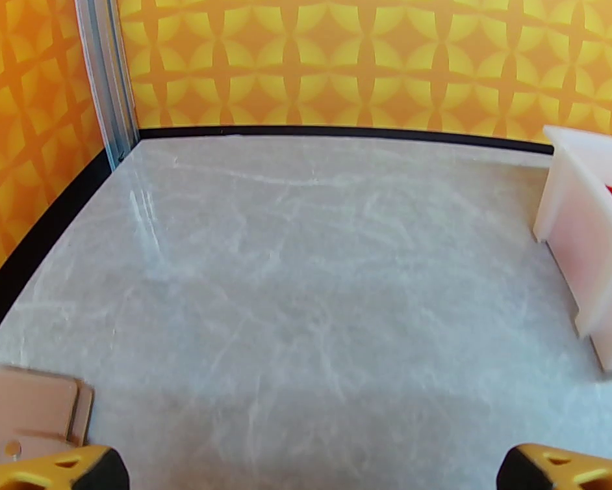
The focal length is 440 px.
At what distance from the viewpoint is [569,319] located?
0.765 feet

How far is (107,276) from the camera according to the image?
279mm

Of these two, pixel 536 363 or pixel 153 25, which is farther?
pixel 153 25

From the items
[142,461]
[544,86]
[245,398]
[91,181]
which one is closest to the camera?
[142,461]

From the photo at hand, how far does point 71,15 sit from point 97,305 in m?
0.317

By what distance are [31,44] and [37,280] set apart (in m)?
0.223

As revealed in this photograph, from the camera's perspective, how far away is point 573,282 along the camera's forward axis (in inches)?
9.62

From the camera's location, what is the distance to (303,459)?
0.181 m

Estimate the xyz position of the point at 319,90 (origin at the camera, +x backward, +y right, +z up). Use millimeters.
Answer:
(-438, 15, 161)

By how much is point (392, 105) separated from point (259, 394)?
1.109ft

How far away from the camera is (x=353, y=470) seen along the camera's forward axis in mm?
175

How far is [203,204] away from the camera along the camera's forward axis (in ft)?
1.126

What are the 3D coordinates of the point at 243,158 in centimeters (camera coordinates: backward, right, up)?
(-40.0, -5.7, 8.0)

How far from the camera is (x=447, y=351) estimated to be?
0.224m

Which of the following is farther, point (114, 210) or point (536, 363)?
point (114, 210)

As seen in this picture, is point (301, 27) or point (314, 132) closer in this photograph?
point (301, 27)

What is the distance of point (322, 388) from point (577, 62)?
1.396 feet

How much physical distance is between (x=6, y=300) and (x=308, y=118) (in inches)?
13.86

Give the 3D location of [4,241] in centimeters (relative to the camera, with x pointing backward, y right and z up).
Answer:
(-31.0, -26.3, 0.4)

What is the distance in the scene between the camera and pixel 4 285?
0.302m

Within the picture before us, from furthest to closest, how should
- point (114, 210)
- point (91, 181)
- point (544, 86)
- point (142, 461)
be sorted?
point (91, 181)
point (544, 86)
point (114, 210)
point (142, 461)

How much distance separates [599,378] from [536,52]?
1.109ft

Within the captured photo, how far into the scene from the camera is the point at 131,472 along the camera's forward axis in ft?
0.566
